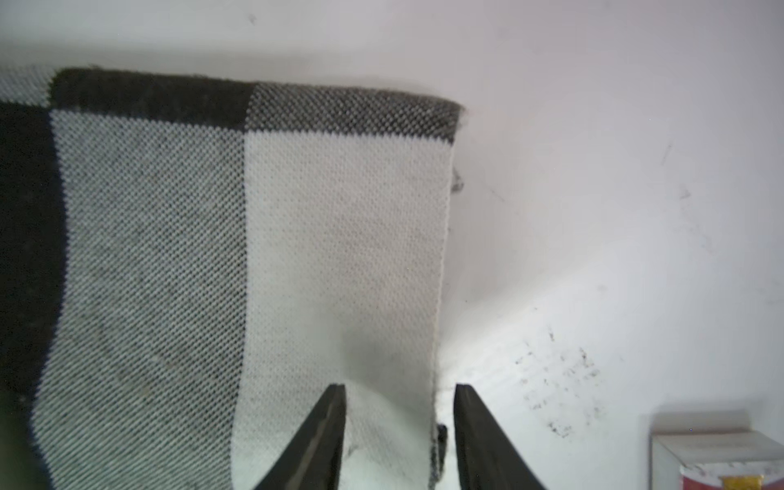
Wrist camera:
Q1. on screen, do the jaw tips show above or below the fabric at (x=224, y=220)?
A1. The jaw tips appear below the fabric at (x=224, y=220) in the image.

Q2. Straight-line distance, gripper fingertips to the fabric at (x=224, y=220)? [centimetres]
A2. I'd put it at 8.6 centimetres.

